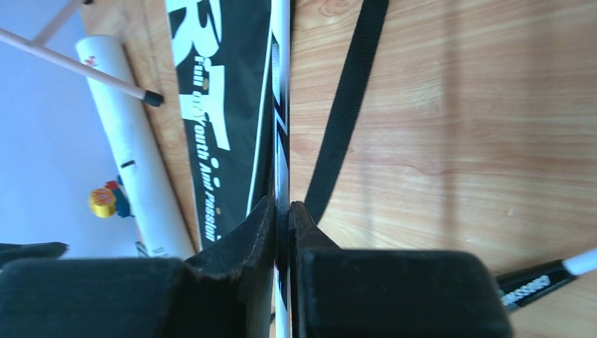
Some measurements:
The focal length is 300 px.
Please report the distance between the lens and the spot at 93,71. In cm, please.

About 38.5 cm.

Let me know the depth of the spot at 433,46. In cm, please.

About 16.1 cm.

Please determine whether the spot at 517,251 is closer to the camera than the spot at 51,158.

Yes.

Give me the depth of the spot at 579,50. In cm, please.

About 12.2 cm.

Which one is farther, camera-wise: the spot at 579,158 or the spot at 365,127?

The spot at 365,127.

